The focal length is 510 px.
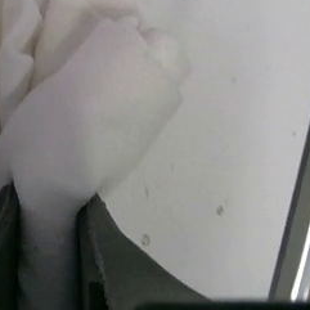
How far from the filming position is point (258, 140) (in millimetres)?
225

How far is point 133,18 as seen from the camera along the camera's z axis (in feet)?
0.497

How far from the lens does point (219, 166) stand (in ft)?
0.702

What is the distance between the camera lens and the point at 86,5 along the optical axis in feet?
0.483

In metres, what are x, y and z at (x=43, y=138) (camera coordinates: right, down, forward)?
(-0.029, -0.004, 0.126)

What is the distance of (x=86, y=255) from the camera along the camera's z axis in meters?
0.097

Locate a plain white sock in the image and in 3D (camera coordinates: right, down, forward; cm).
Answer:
(51, 84), at (-2.7, -1.9, 12.9)

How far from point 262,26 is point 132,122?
0.100m

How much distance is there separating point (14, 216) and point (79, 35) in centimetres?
5.8

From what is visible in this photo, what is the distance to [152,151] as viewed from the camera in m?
0.190

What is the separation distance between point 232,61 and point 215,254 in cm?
8.2

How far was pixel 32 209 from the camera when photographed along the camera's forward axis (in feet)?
0.411

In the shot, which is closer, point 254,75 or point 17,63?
point 17,63

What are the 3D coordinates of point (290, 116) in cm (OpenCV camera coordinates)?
(5.9, -1.7, 23.5)

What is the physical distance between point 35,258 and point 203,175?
99mm

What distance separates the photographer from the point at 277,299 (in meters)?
0.260

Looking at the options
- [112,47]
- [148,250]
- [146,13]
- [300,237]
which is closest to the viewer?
[112,47]

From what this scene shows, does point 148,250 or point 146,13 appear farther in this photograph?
point 148,250
